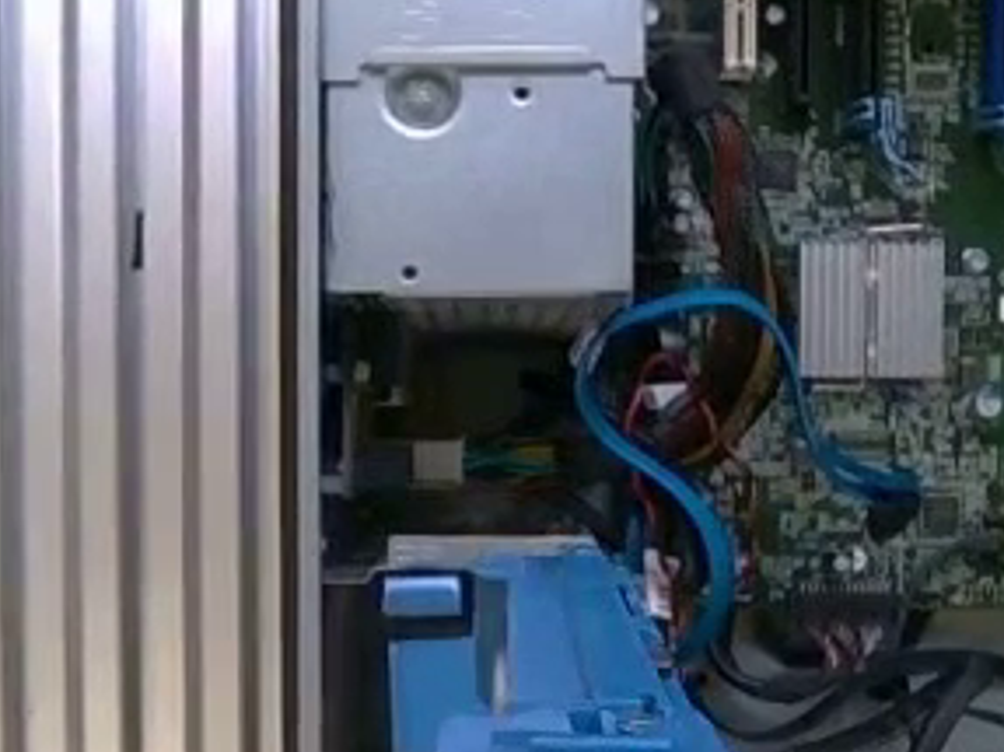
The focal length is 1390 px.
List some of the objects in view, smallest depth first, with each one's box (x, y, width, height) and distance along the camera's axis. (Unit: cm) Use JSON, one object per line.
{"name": "blue cable", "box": [574, 287, 346, 371], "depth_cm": 41.6}
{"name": "black cable", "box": [707, 630, 129, 73], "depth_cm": 42.6}

